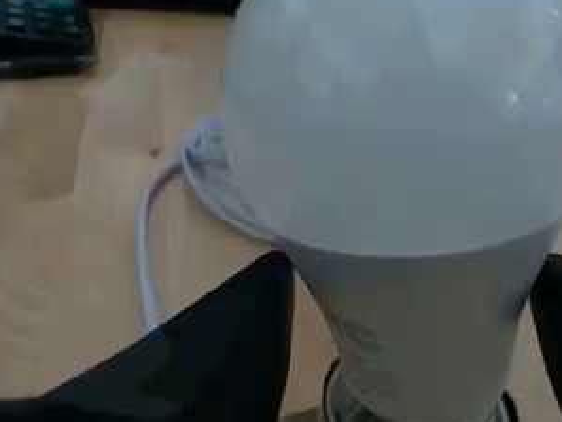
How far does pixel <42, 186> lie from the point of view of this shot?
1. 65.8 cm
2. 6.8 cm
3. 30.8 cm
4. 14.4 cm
3

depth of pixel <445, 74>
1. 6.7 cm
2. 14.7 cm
1

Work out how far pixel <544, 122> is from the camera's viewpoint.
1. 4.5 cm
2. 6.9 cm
2

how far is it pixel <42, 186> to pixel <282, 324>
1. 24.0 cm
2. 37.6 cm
1

